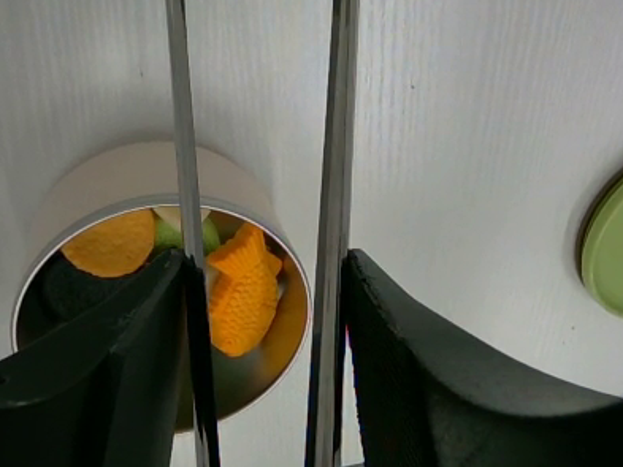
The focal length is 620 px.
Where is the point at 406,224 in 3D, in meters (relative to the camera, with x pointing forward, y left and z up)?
(0.328, -0.049, 0.005)

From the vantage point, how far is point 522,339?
402 mm

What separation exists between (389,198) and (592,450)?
10.82 inches

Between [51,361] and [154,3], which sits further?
[154,3]

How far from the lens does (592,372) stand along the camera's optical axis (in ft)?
1.442

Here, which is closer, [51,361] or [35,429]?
[35,429]

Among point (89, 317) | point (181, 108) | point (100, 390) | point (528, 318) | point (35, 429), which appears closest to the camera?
point (35, 429)

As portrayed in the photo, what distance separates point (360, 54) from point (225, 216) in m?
0.093

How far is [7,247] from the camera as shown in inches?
10.69

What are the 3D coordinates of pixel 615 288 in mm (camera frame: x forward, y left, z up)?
(386, -180, -32)

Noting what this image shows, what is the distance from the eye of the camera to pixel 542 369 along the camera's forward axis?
423mm

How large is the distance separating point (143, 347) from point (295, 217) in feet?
0.689

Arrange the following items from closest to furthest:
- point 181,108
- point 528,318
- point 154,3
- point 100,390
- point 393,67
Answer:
point 100,390 → point 154,3 → point 181,108 → point 393,67 → point 528,318

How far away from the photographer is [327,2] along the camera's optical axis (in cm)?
25.5

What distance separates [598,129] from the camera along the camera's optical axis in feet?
1.085

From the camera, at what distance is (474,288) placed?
0.367m

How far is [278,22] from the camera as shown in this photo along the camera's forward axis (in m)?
0.254

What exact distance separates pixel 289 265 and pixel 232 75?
0.282 ft

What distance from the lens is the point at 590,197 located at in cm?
35.4

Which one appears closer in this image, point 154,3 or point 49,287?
point 154,3

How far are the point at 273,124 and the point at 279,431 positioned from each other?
0.201 meters

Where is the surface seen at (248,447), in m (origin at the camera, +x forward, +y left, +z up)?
(0.385, 0.039, -0.130)

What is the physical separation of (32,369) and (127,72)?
0.192 m
